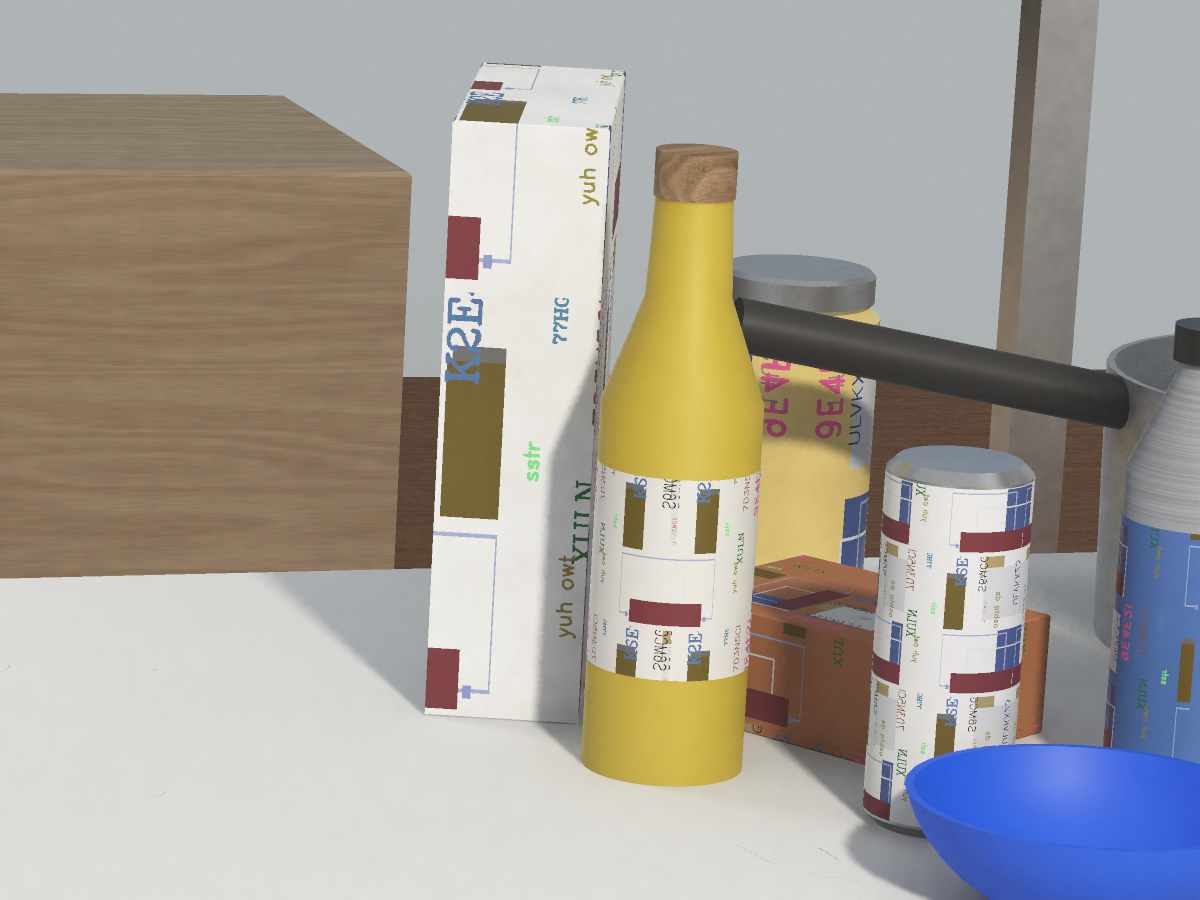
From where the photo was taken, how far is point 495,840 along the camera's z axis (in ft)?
5.44

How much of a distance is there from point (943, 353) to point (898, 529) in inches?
10.20

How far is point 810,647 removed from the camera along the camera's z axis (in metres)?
1.79

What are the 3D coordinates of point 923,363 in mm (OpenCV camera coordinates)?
(131, -35, 1917)

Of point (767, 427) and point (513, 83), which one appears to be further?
point (767, 427)

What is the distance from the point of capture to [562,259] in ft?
5.82

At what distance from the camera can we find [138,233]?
4.42m

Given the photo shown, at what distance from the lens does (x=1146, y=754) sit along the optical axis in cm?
167.2

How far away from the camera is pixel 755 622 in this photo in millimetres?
1803

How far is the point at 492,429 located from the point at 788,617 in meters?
0.13

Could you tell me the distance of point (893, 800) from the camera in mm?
1688

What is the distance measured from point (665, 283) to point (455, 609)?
0.556ft

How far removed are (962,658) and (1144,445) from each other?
117 mm

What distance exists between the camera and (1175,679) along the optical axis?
5.657 ft

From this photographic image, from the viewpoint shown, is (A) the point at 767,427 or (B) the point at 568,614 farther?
(A) the point at 767,427

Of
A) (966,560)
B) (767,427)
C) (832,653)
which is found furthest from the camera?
(767,427)

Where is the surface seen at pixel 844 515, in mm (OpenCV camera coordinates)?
(104, 28, 2020)
